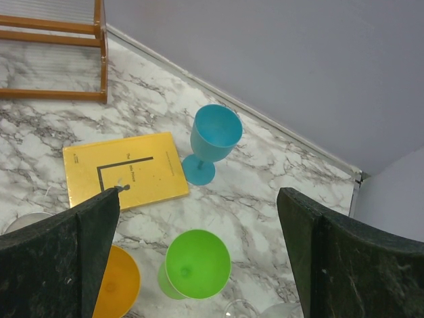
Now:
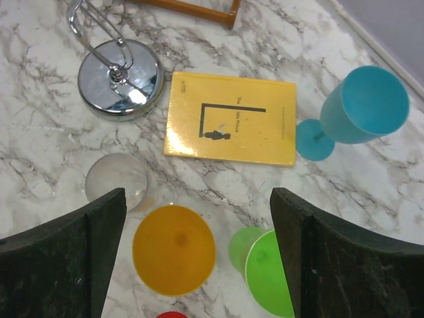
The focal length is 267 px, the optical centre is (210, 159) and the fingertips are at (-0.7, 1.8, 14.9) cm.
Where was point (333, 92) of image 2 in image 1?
[192, 129]
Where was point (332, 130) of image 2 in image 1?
[202, 154]
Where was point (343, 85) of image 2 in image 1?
[195, 122]
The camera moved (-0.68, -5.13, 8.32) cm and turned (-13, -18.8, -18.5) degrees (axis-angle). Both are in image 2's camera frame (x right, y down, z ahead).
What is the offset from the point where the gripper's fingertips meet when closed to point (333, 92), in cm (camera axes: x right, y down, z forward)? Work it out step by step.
Match in image 1: (192, 129)
Lens distortion: small
Corrected for the turn = (192, 129) rotated by (13, 18.8, 18.5) degrees = (304, 73)
Parallax in x = 304 - 333 = -29 px
Pixels from centre = 304 - 210 = 94 px
Depth = (focal length * move right - pixels from centre * move ahead) / parallax = (267 * (-0.68) - 94 * 8.32) / (-29) = (-181.56 - 782.08) / (-29) = -963.64 / (-29) = 33.2 cm
Right of the camera = (x - centre x) * depth / focal length = (333 - 210) * 33.2 / 267 = 15.3 cm
Down from the camera = (y - centre y) * depth / focal length = (92 - 159) * 33.2 / 267 = -8.3 cm
Offset = (right, down, depth) - fingertips = (15.3, -8.3, 33.2) - (-0.7, 1.8, 14.9) = (16.0, -10.1, 18.3) cm
Would closing now pinch that exact spot? no
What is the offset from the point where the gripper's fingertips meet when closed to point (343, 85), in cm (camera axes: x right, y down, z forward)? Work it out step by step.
Match in image 1: (195, 122)
Lens distortion: small
Corrected for the turn = (195, 122) rotated by (13, 18.8, 18.5) degrees = (310, 66)
Parallax in x = 310 - 343 = -33 px
Pixels from centre = 310 - 210 = 100 px
Depth = (focal length * move right - pixels from centre * move ahead) / parallax = (267 * (-0.68) - 100 * 8.32) / (-33) = (-181.56 - 832) / (-33) = -1013.56 / (-33) = 30.7 cm
Right of the camera = (x - centre x) * depth / focal length = (343 - 210) * 30.7 / 267 = 15.3 cm
Down from the camera = (y - centre y) * depth / focal length = (85 - 159) * 30.7 / 267 = -8.5 cm
Offset = (right, down, depth) - fingertips = (15.3, -8.5, 30.7) - (-0.7, 1.8, 14.9) = (16.0, -10.3, 15.8) cm
Would closing now pinch that exact spot? no
